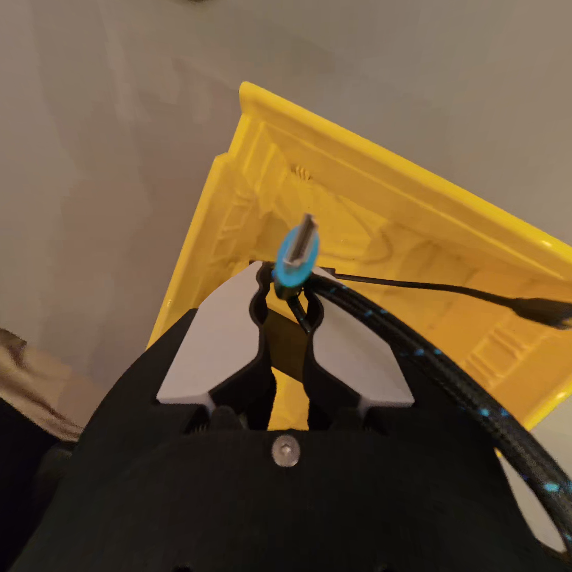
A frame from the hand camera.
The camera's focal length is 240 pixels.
distance camera the point at <455, 266>
Give it in centimeters. 20.7
What's the front-to-back distance from the light blue collar near <298, 247> to the point at <326, 234>, relative to the camera? Give it in centimeters. 14.0
Depth reading at the point at <553, 219>? Give it in centimeters. 18.8
Which one is more in the foreground, the point at <394, 144> or the small plug near <538, 312>? small plug near <538, 312>
